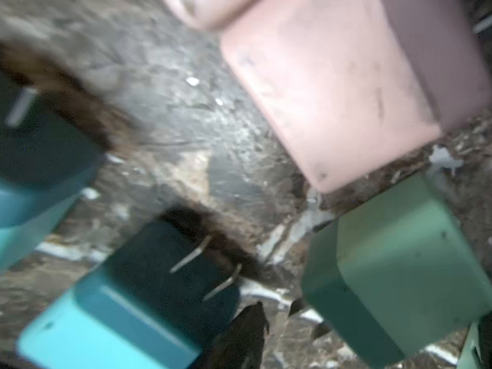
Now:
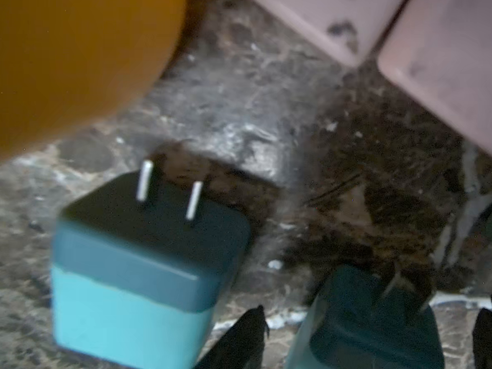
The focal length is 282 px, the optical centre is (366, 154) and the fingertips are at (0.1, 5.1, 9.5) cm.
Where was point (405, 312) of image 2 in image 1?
[204, 290]
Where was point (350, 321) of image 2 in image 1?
[127, 275]
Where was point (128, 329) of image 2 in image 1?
out of view
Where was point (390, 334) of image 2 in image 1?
[169, 301]
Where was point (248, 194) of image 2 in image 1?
[78, 105]
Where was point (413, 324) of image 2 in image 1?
[206, 303]
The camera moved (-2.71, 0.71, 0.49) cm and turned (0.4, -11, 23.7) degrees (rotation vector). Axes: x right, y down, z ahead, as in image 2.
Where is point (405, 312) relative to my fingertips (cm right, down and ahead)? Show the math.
Same point in image 1: (204, 290)
Lens distortion: small
Without the rotation = (204, 290) rotated by (-0.4, 11, -23.7) degrees = (330, 323)
Parallax in x = 330 − 405 = -75 px
Pixels from centre = 330 − 366 = -36 px
Depth = (focal length × move right − pixels from centre × move ahead) ÷ parallax = (282 × (-2.71) − (-36) × 0.49) ÷ (-75) = (-764.22 − (-17.64)) ÷ (-75) = -746.58 ÷ (-75) = 10.0 cm
Right of the camera ≈ 1.4 cm
Down from the camera ≈ 5.2 cm
From the fingertips = (right, down, depth) − fingertips = (1.4, 5.2, 10.0) − (0.1, 5.1, 9.5) = (1.3, 0.1, 0.5) cm
Between the fingers? yes
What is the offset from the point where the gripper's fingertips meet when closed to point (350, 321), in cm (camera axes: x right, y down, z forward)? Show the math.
Same point in image 1: (127, 275)
Lens distortion: small
Without the rotation = (127, 275) rotated by (-0.4, 11, -23.7) degrees = (264, 330)
Parallax in x = 264 − 350 = -86 px
Pixels from centre = 264 − 366 = -102 px
Depth = (focal length × move right − pixels from centre × move ahead) ÷ parallax = (282 × (-2.71) − (-102) × 0.49) ÷ (-86) = (-764.22 − (-49.98)) ÷ (-86) = -714.24 ÷ (-86) = 8.3 cm
Right of the camera ≈ -0.5 cm
Down from the camera ≈ 4.6 cm
From the fingertips = (right, down, depth) − fingertips = (-0.5, 4.6, 8.3) − (0.1, 5.1, 9.5) = (-0.6, -0.5, -1.2) cm
Between the fingers? yes
